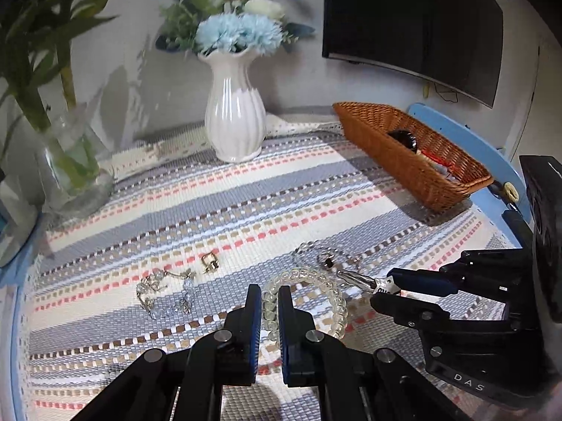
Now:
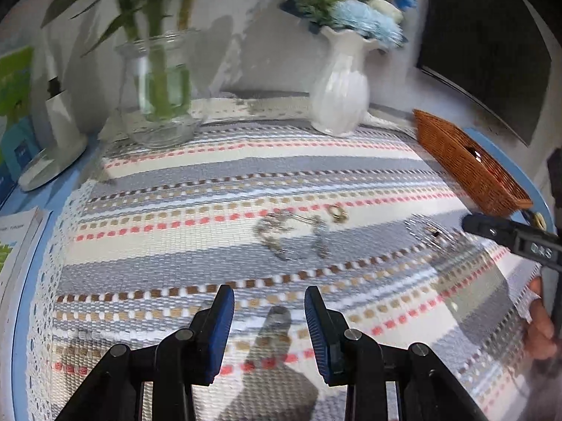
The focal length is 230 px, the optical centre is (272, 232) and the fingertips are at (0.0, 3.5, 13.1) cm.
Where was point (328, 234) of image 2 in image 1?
[195, 288]
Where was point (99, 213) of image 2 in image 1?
[45, 287]
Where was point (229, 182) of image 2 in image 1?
[126, 246]
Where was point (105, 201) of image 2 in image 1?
[49, 276]
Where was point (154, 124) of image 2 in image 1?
[76, 196]
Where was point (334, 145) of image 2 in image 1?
[234, 174]
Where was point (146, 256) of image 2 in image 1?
[73, 321]
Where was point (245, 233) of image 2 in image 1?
[131, 295]
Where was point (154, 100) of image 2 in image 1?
[68, 176]
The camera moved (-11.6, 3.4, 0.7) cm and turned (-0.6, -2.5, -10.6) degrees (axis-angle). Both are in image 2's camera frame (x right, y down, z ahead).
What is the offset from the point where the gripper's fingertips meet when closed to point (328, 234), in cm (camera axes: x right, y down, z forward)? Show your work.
In image 1: (195, 288)
Lens distortion: small
With the camera's turn undone = (195, 288) rotated by (0.6, 2.5, 10.6) degrees = (198, 271)
Disparity in x = 198 - 328 = -130 px
Pixels from centre = 198 - 272 = -74 px
Depth = (focal length · move right - pixels from centre · move ahead) / disparity = (230 · (-11.6) - (-74) · 0.7) / (-130) = (-2668 - (-51.8)) / (-130) = -2616.2 / (-130) = 20.1 cm
Right of the camera ≈ 5.1 cm
Down from the camera ≈ 0.2 cm
Offset = (right, down, depth) - fingertips = (5.1, 0.2, 20.1) - (0.0, 3.5, 13.1) = (5.1, -3.3, 7.0) cm
Would the fingertips close on that exact spot? no
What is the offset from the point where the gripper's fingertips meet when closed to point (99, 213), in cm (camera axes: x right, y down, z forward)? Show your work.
In image 1: (45, 287)
Lens distortion: too large to triangulate
Estimated depth ≈ 18.4 cm
Right of the camera ≈ -17.5 cm
Down from the camera ≈ -1.9 cm
Offset = (right, down, depth) - fingertips = (-17.5, -1.9, 18.4) - (0.0, 3.5, 13.1) = (-17.5, -5.4, 5.3) cm
Would the fingertips close on that exact spot? no
